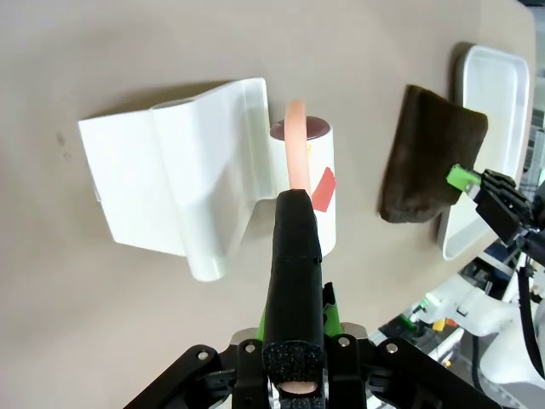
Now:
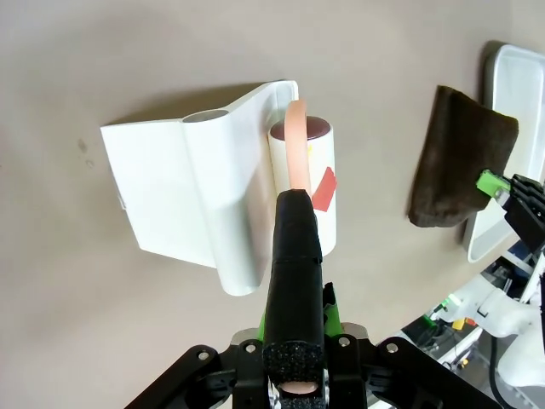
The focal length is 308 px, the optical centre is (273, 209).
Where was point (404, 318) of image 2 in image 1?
[380, 318]
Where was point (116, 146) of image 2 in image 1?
[93, 140]
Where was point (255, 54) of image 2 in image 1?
[226, 53]
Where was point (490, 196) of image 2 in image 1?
[460, 190]
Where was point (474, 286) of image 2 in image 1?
[453, 286]
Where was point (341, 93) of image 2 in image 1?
[310, 91]
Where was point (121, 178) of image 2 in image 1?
[96, 171]
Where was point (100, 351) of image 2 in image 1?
[76, 348]
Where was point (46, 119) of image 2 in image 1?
[27, 113]
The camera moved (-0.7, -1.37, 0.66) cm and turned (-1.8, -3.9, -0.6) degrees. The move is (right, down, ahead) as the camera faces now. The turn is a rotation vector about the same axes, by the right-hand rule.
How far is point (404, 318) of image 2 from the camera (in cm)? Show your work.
In image 1: (380, 318)
Lens distortion: too large to triangulate
Depth ≈ 48.6 cm
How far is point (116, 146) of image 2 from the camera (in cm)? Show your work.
In image 1: (93, 140)
Lens distortion: too large to triangulate
Depth ≈ 18.8 cm
